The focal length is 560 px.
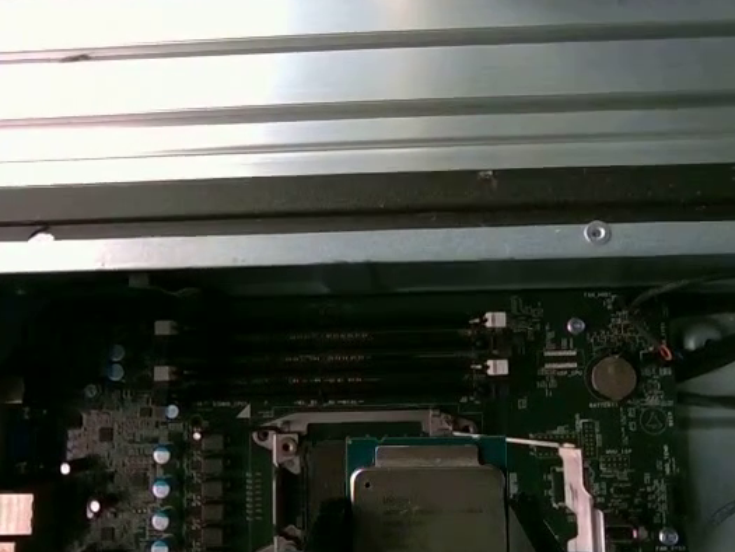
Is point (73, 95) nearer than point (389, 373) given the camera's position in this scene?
No

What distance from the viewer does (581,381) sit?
0.819 ft

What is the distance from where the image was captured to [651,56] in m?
0.291

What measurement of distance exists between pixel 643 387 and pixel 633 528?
6.1 cm

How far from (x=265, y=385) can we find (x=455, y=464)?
13.0 centimetres

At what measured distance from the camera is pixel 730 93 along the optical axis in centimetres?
28.5

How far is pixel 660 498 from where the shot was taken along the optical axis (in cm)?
24.1

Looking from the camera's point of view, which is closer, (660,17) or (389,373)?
(389,373)

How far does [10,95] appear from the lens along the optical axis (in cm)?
31.7

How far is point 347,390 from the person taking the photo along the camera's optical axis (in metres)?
0.255

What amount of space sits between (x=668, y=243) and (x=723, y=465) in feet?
0.670

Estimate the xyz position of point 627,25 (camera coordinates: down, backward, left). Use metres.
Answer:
(-0.135, -0.294, -0.140)

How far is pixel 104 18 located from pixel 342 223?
0.283 m

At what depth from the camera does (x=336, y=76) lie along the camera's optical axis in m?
0.302

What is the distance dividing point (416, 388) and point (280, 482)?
7.5 centimetres

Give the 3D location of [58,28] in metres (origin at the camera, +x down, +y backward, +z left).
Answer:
(-0.140, -0.319, 0.175)

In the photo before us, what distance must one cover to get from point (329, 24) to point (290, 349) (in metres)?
0.179

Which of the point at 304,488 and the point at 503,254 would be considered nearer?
the point at 503,254

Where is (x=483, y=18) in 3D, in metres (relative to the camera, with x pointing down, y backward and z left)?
(-0.140, -0.301, -0.063)

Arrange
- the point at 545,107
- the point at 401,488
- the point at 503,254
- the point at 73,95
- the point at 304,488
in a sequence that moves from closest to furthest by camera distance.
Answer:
1. the point at 503,254
2. the point at 401,488
3. the point at 304,488
4. the point at 545,107
5. the point at 73,95

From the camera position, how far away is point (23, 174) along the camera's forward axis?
31.1cm

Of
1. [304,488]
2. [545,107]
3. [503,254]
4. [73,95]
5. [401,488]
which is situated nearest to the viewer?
[503,254]

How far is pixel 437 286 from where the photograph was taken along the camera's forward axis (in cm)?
24.5
